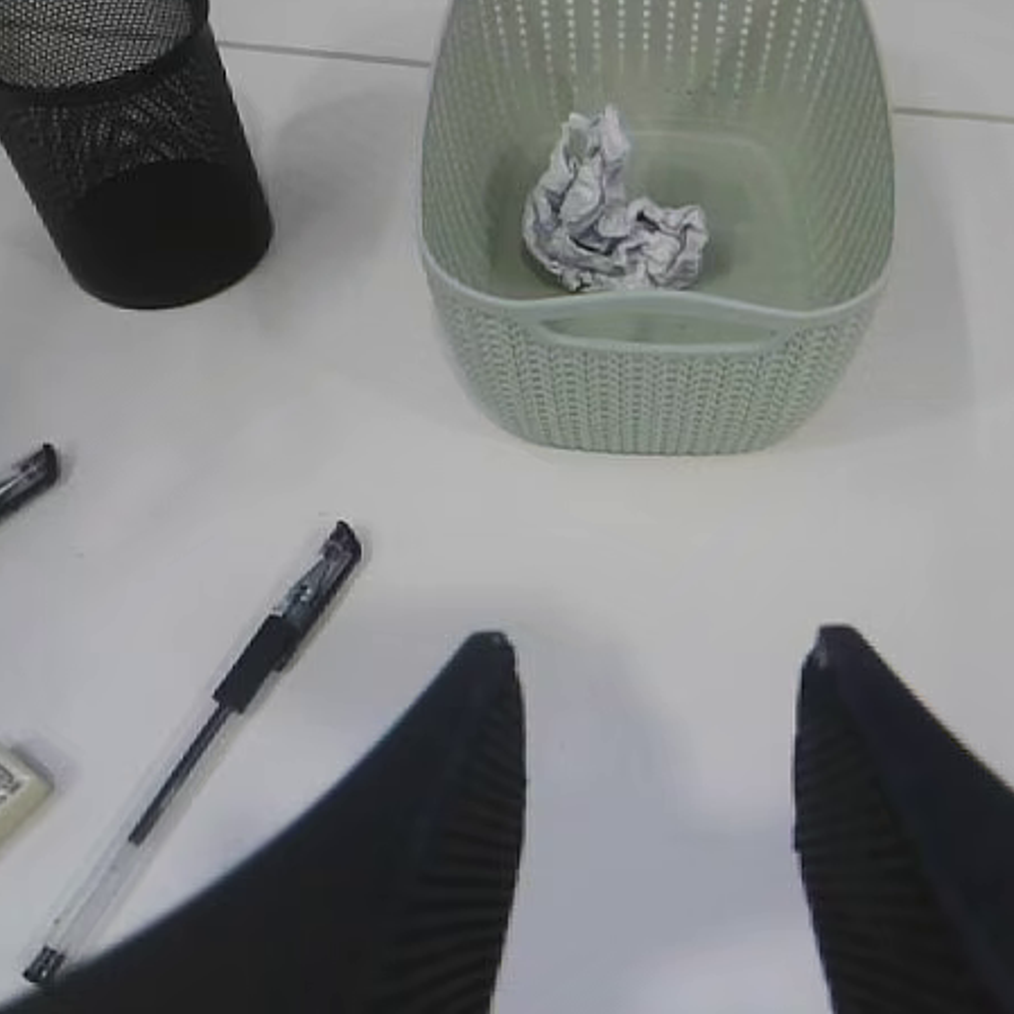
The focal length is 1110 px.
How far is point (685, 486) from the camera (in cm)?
39.3
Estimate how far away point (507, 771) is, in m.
0.104
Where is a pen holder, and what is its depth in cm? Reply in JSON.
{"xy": [109, 125], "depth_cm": 36.4}
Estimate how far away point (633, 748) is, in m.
0.336
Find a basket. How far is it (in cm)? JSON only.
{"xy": [665, 371], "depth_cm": 33.8}
